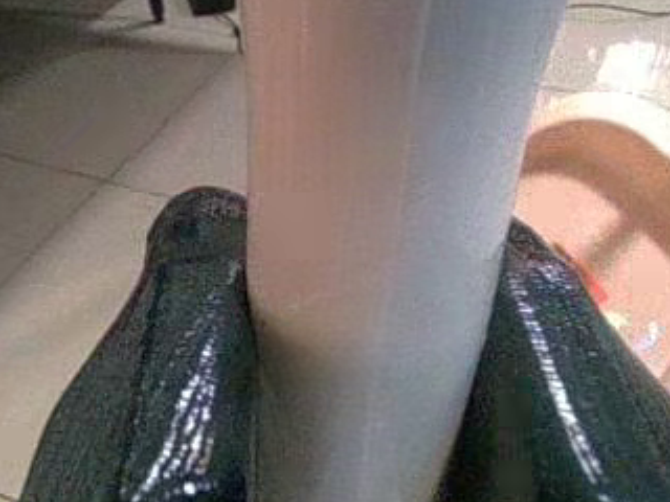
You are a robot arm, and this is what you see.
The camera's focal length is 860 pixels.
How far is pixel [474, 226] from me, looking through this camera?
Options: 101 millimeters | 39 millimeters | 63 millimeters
63 millimeters
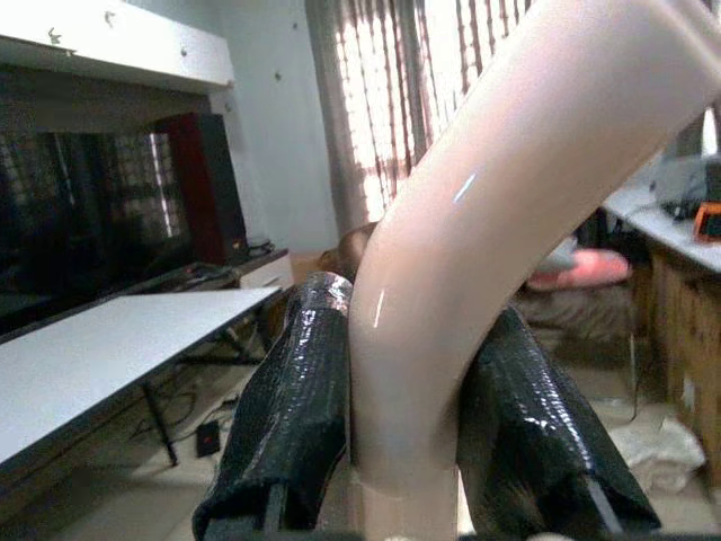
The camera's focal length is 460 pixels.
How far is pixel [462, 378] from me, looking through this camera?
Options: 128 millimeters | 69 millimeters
69 millimeters
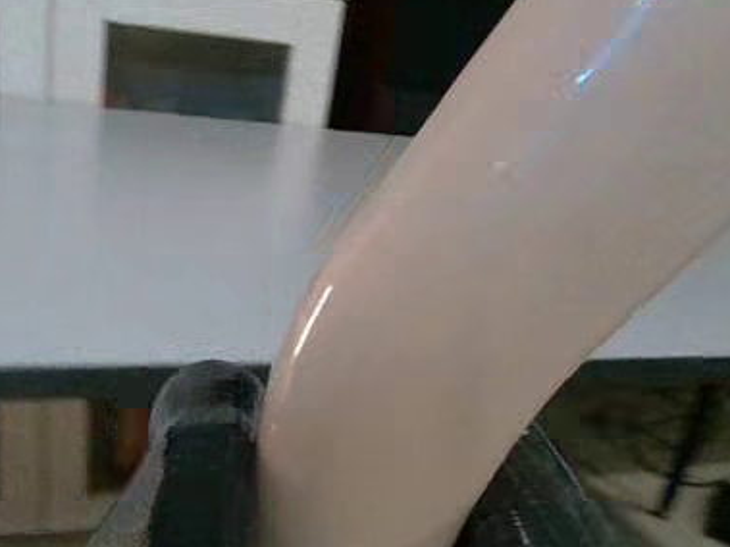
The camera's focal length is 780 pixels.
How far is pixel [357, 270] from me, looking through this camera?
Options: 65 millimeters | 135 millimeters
65 millimeters
